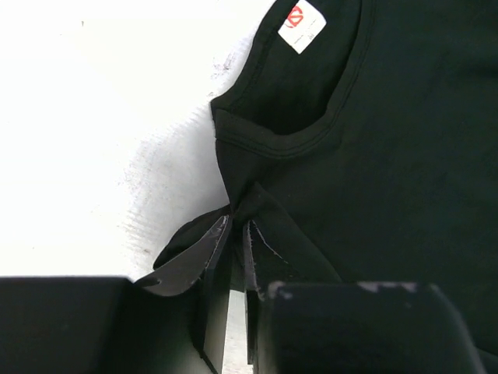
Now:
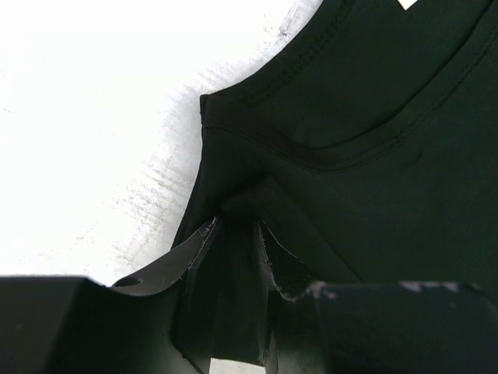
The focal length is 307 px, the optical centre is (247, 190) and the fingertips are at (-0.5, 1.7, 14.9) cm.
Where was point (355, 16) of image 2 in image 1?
[271, 57]
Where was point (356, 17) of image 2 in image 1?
[271, 57]
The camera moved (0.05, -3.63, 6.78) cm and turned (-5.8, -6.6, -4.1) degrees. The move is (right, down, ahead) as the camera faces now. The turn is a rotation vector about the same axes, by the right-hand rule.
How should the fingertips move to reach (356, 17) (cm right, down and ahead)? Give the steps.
In image 1: (271, 57)
Lens distortion: small
Without the rotation = (271, 57) rotated by (5.8, 6.6, 4.1) degrees = (321, 19)
Shift in x = 321 - 356 = -35 px
Pixels from centre = 321 - 247 = 74 px
Depth = (focal length * move right - pixels from centre * move ahead) / shift = (307 * 0.05 - 74 * 6.78) / (-35) = (15.35 - 501.72) / (-35) = -486.37 / (-35) = 13.9 cm
Right of the camera = (x - centre x) * depth / focal length = (356 - 247) * 13.9 / 307 = 4.9 cm
Down from the camera = (y - centre y) * depth / focal length = (17 - 190) * 13.9 / 307 = -7.8 cm
From the fingertips = (right, down, depth) - fingertips = (4.9, -7.8, 13.9) - (-0.5, 1.7, 14.9) = (5.4, -9.5, -1.0) cm
Would the fingertips close on that exact spot? no
